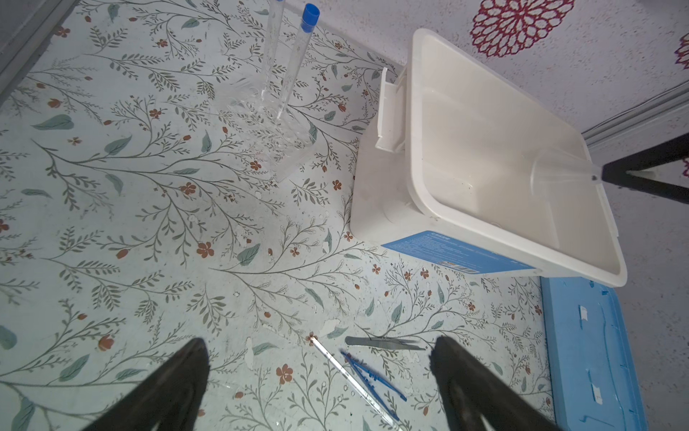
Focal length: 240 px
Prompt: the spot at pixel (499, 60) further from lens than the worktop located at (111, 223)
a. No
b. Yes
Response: b

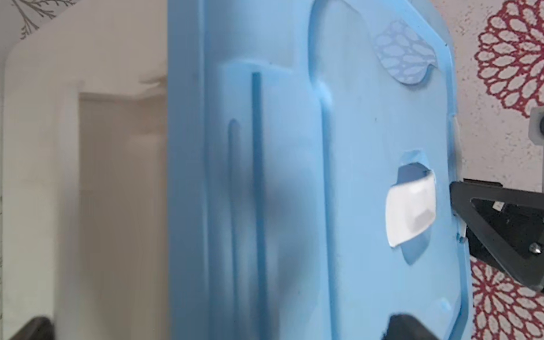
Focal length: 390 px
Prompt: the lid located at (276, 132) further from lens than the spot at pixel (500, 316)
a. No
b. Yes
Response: a

